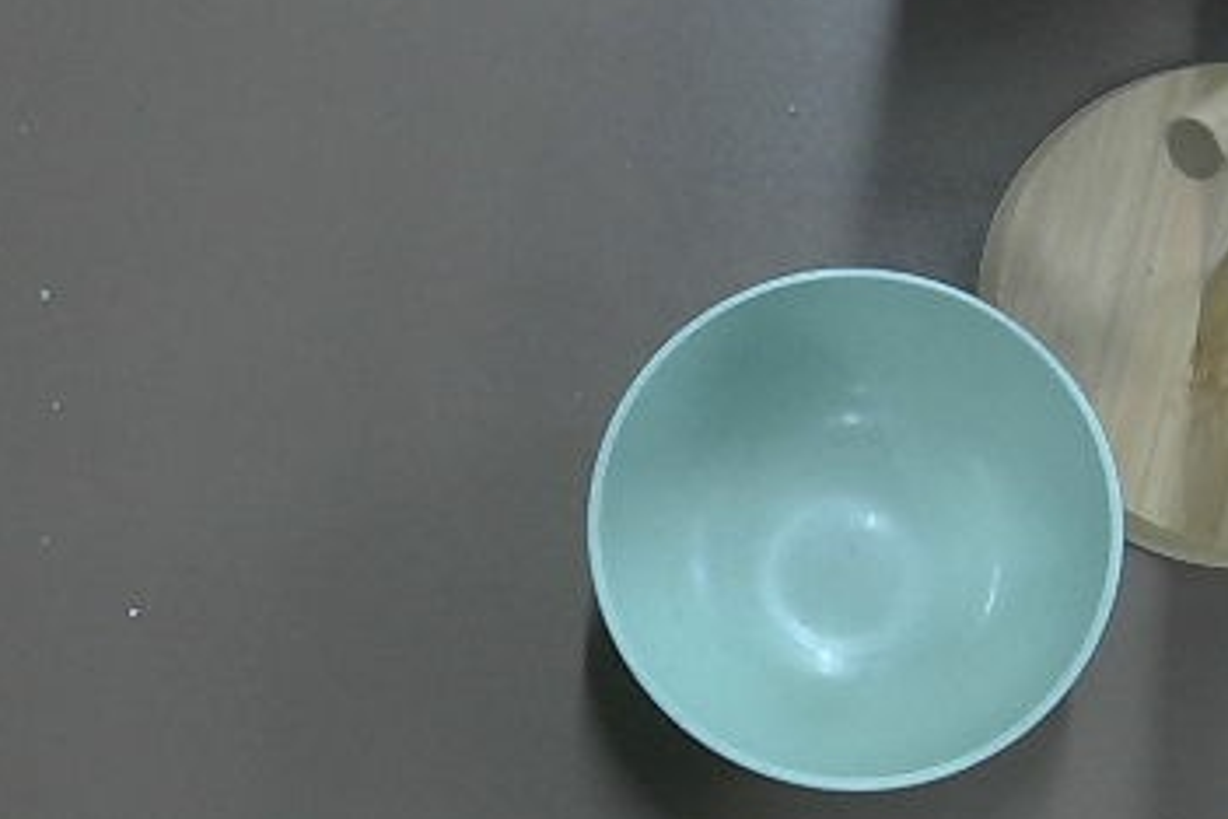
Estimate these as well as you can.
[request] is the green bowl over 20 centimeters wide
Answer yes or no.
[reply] No.
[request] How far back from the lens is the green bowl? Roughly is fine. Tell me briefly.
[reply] About 45 centimeters.
